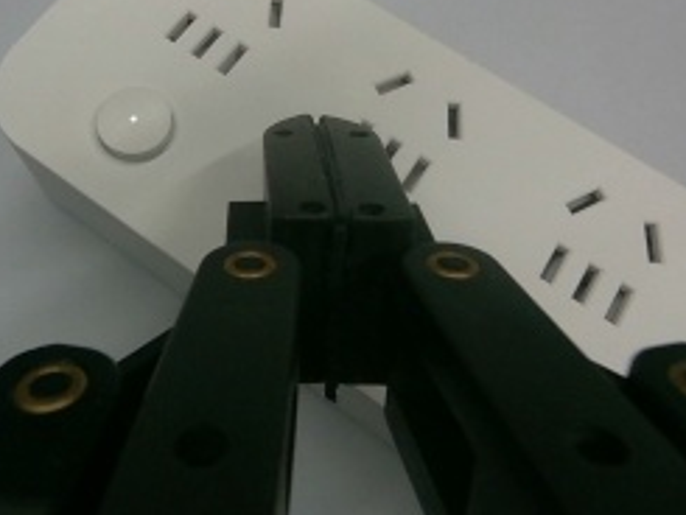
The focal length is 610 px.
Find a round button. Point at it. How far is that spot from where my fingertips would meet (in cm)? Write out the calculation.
Where the fingertips would meet: at (301, 175), depth ~ 10.8 cm
Round button: at (135, 124), depth ~ 11.3 cm
Forward = object depth - fingertip depth = 11.3 - 10.8 = 0.5 cm
Right of the fingertips ~ -3.0 cm
Down from the fingertips ~ -1.0 cm
Straight-line distance = sqrt(forward**2 + right**2 + down**2) = sqrt(0.5**2 + (-3.0)**2 + (-1.0)**2) = 3.2 cm
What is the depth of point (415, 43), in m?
0.123
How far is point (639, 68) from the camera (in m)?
0.160
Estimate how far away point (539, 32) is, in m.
0.164
